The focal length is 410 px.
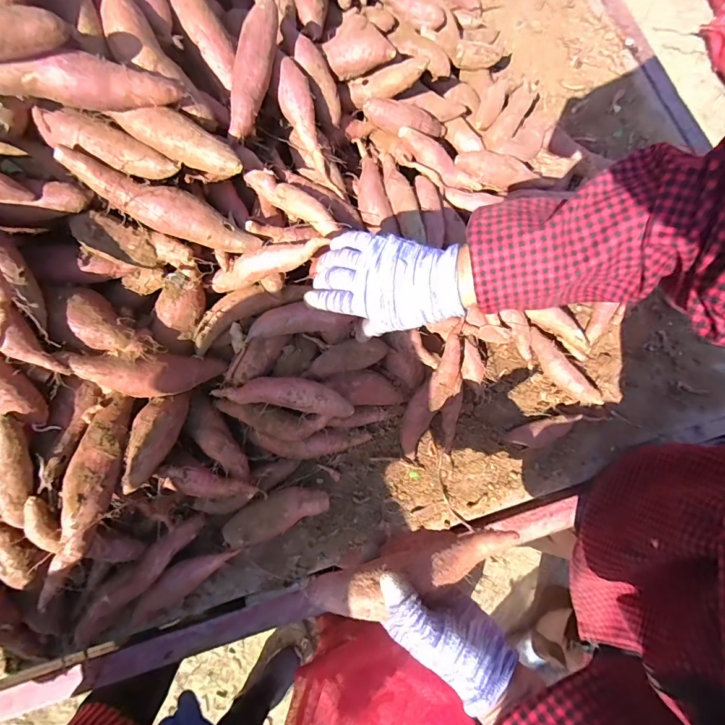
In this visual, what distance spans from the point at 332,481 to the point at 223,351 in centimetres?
24.8

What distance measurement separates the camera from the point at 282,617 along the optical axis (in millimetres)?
586

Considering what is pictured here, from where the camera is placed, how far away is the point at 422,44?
2.151 ft

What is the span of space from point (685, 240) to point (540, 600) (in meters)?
1.250

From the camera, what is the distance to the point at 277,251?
0.482m

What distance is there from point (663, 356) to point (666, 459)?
0.221 metres

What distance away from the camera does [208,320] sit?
539mm

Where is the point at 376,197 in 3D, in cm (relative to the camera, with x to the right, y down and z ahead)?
(1.9, -22.6, 55.8)

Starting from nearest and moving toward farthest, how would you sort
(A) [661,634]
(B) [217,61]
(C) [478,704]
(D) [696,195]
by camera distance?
(D) [696,195] < (C) [478,704] < (A) [661,634] < (B) [217,61]

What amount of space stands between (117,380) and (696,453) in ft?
2.204

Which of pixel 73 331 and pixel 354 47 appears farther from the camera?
pixel 354 47

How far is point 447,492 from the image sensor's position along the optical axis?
597mm

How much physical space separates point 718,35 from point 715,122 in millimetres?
372

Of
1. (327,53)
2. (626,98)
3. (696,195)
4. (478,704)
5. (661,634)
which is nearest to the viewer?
(696,195)

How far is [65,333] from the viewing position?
0.461 m

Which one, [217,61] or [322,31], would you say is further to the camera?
[322,31]

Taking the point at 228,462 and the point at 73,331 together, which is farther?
the point at 228,462

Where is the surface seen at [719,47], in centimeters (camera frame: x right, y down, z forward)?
(150.4, -132.7, 171.7)

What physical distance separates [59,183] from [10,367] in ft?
0.656

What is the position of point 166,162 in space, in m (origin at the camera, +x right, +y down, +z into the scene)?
(-0.205, -0.208, 0.425)

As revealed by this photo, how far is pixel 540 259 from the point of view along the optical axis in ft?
1.054

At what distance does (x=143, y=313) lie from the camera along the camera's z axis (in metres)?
0.532

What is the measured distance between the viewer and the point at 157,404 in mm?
519
